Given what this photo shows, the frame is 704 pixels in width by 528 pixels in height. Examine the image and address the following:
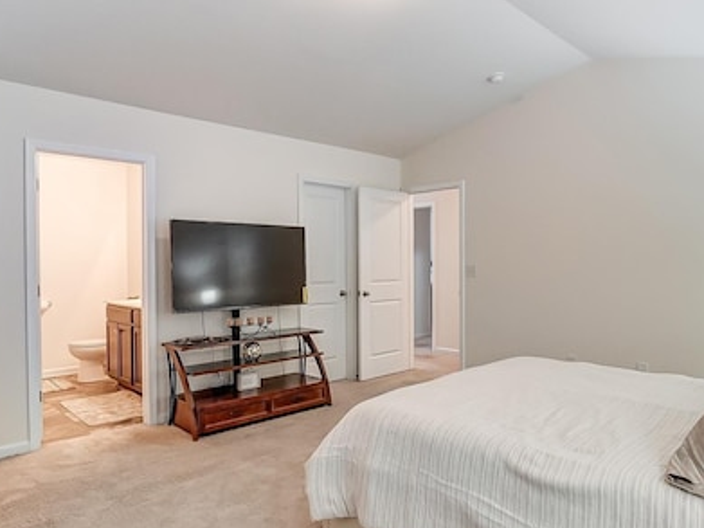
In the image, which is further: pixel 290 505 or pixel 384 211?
pixel 384 211

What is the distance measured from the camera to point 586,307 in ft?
13.8

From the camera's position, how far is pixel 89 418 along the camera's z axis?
4319mm

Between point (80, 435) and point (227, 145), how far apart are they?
95.9 inches

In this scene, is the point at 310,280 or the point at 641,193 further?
the point at 310,280

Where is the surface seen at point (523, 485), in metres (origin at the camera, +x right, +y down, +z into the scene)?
(0.53, 0.68, 1.55)

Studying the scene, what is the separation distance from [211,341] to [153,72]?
6.29ft

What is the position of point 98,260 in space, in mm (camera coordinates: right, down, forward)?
(-2771, -36, 6134)

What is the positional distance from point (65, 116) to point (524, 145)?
11.7 ft

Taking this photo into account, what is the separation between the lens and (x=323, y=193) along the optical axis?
5.29 metres

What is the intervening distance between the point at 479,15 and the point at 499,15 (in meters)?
0.14

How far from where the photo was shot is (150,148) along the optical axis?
407 centimetres

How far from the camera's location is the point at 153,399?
161 inches

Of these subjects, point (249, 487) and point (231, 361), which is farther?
point (231, 361)

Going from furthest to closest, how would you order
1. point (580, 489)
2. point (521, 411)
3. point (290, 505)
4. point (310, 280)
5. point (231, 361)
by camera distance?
point (310, 280), point (231, 361), point (290, 505), point (521, 411), point (580, 489)

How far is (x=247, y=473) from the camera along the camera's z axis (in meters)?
3.10

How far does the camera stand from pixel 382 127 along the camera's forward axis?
16.1ft

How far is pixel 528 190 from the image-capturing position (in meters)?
4.59

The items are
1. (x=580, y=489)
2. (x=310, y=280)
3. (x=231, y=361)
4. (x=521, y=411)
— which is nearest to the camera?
(x=580, y=489)

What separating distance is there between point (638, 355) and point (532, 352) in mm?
907

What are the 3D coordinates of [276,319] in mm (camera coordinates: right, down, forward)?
(-661, 508, 4843)

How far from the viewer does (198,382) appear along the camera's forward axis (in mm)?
4400

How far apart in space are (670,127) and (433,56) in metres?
1.87
